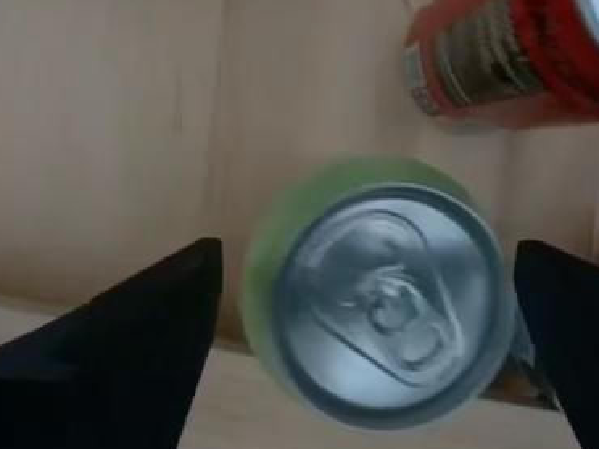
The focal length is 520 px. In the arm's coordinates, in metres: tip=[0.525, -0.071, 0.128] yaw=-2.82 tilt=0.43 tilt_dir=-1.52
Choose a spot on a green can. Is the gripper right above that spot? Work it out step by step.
Green can: at (379, 304)
Spot straight below the gripper: (375, 266)
Gap right in the image: about 0.001 m
Gap up in the image: about -0.008 m
Image right, in the arm's axes = (cos(yaw), sin(yaw)) = (cos(-2.82), sin(-2.82)) = (-0.949, -0.316)
Image up, in the arm's axes = (-sin(yaw), cos(yaw)) = (0.316, -0.949)
Move = gap right * image right + gap up * image up = 0.001 * (-0.949, -0.316) + (-0.008) * (0.316, -0.949) = (-0.003, 0.007) m
Target = tip + move = (0.525, -0.071) + (-0.003, 0.007) = (0.522, -0.064) m
Distance to move = sqrt((-0.003)^2 + 0.007^2) = 0.008 m
Lined up (within 0.02 m)? 0.008 < 0.02, so yes
